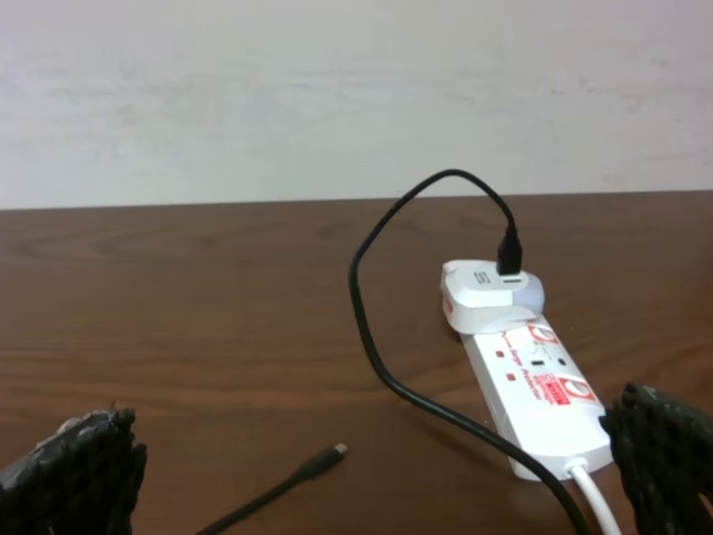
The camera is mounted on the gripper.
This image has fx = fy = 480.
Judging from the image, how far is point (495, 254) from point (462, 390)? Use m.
The straight-line distance between point (495, 254) and point (462, 390) is 0.199 m.
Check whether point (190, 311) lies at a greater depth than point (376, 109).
no
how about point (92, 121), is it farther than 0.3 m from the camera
yes
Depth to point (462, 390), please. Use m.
The distance from the camera to point (462, 390) is 0.332 m.
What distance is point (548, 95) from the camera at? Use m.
Relative to the camera, point (548, 95) sits at a depth of 0.561 m.
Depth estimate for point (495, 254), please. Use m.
The camera is separated from point (495, 254) by 0.492 m.
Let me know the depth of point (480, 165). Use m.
Seen from the camera, point (480, 165) lies at a depth of 0.601 m.
